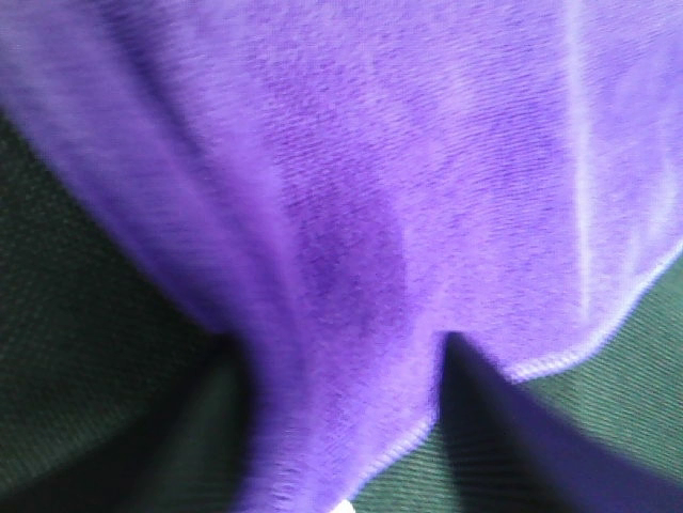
Point 66,376 appears at a camera distance of 0.101 metres.
Of point 204,419 and point 577,64, the camera is closer to point 204,419.
The z-distance from the camera to point 380,63 is 0.120 metres.
The camera sees point 34,314 at a depth of 0.096 metres.
Comparing how far point 589,127 and point 574,384 are from the camera, the nearer is point 589,127.
distance from point 204,419 to point 380,63 is roughly 0.083 metres
